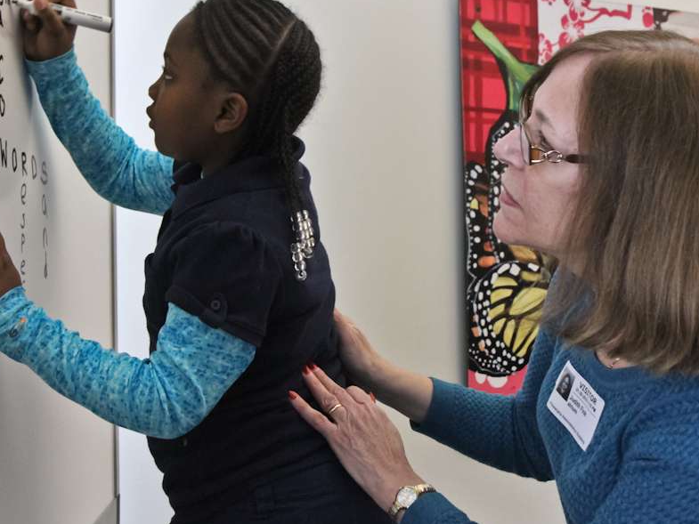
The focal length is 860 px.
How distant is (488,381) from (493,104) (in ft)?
2.08

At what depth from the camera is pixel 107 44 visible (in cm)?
136

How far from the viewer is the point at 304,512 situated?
982mm

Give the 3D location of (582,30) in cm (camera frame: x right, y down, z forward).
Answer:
(56, -56, 208)

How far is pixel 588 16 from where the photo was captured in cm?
208

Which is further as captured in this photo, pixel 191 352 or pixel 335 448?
pixel 335 448

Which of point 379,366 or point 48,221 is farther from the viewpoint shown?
point 379,366

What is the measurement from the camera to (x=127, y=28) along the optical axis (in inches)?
67.2

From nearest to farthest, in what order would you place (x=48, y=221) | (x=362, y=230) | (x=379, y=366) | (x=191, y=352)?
1. (x=191, y=352)
2. (x=48, y=221)
3. (x=379, y=366)
4. (x=362, y=230)

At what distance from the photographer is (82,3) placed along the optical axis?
1193mm

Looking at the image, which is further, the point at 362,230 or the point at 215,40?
the point at 362,230

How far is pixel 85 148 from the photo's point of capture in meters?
1.09

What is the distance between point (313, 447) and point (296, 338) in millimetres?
136

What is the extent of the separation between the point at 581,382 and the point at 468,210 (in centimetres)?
100

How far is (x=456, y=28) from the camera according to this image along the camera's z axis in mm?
1963

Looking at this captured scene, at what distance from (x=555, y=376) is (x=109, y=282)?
0.72 metres

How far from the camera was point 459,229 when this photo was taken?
1.97 m

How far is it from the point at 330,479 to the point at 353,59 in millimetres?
1120

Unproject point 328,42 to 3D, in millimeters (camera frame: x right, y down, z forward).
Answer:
(-47, -478, 1870)

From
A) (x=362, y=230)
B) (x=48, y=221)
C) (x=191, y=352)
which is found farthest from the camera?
(x=362, y=230)

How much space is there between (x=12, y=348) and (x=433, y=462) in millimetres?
1325

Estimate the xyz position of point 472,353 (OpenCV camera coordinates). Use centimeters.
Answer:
(28, 21, 197)

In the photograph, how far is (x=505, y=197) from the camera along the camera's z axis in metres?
1.00
